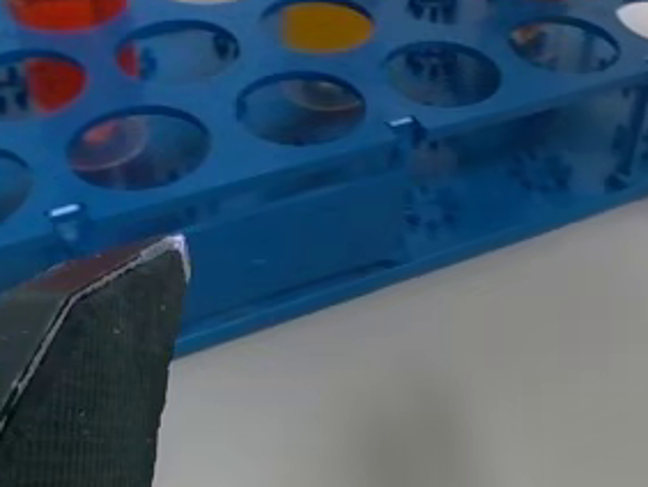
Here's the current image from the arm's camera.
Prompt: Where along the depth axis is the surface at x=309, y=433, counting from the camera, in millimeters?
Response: 188 millimeters

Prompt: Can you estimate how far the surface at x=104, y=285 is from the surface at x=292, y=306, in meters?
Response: 0.13 meters

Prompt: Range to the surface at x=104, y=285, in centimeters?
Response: 8 centimeters

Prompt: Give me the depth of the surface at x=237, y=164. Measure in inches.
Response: 7 inches

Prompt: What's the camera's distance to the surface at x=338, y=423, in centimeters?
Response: 19 centimeters

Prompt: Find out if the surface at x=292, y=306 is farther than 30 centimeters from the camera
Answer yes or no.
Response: no

